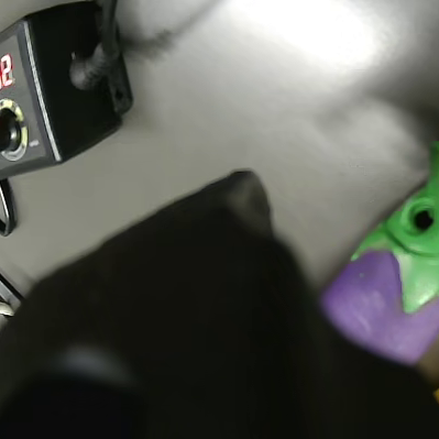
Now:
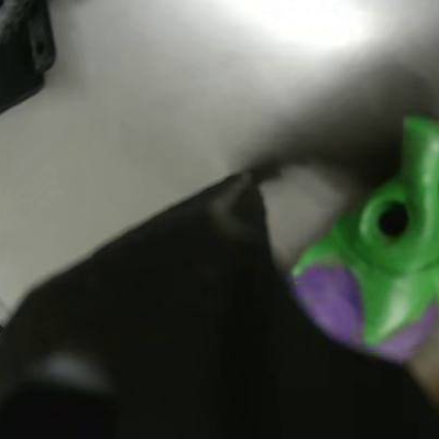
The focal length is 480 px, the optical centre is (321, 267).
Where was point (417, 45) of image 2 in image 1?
[429, 67]
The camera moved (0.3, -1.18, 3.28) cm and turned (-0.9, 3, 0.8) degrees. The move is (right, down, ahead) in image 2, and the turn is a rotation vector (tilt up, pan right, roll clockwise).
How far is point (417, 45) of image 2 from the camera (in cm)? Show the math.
In image 1: (429, 67)
Lens distortion: too large to triangulate
Depth ≈ 9.6 cm
